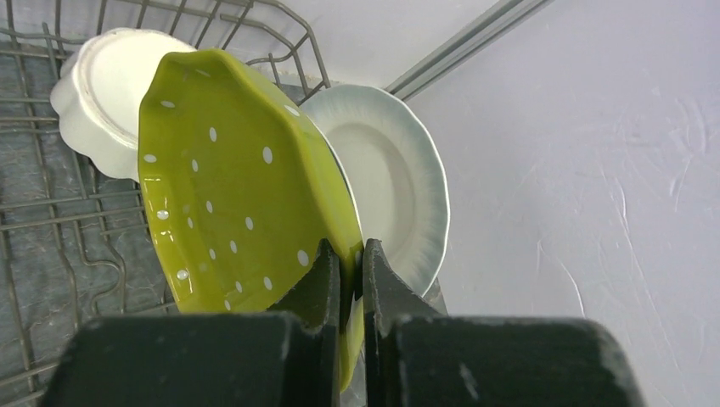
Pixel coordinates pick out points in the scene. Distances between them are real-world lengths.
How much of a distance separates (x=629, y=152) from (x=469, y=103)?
0.689 feet

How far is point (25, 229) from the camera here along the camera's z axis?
0.265 meters

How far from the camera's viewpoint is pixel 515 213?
0.496 metres

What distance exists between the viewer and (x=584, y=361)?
0.105ft

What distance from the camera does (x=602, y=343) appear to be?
3.3 centimetres

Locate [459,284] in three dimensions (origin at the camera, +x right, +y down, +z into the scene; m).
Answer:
(0.157, 0.124, 0.567)

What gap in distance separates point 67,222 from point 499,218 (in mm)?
484

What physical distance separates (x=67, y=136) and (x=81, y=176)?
0.105 feet

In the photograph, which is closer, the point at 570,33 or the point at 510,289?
the point at 570,33

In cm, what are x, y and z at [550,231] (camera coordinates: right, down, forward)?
(24.5, 3.5, 46.5)

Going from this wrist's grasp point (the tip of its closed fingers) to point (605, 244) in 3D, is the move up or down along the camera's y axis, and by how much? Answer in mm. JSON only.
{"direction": "down", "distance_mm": 29}

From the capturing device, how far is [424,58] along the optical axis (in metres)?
0.552

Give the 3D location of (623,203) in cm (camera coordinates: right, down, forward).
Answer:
(29.5, -0.1, 40.5)

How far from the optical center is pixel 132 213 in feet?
1.021

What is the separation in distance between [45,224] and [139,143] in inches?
4.73

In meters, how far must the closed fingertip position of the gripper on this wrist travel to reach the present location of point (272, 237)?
0.052

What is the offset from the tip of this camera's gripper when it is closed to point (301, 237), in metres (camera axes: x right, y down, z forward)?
(-0.024, -0.002, 0.016)

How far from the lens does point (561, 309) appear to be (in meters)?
0.461

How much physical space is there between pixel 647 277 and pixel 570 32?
0.956 ft

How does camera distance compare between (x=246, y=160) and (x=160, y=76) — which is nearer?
(x=246, y=160)

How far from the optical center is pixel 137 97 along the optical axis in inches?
11.30

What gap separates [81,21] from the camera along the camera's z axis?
1.025ft

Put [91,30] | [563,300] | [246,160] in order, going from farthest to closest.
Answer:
1. [563,300]
2. [91,30]
3. [246,160]

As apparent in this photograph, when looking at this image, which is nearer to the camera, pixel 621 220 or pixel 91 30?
pixel 91 30

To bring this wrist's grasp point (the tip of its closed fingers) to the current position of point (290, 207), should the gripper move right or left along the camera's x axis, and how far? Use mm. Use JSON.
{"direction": "left", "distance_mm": 29}

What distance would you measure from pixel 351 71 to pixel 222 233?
389mm

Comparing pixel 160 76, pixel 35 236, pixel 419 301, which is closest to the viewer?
pixel 419 301
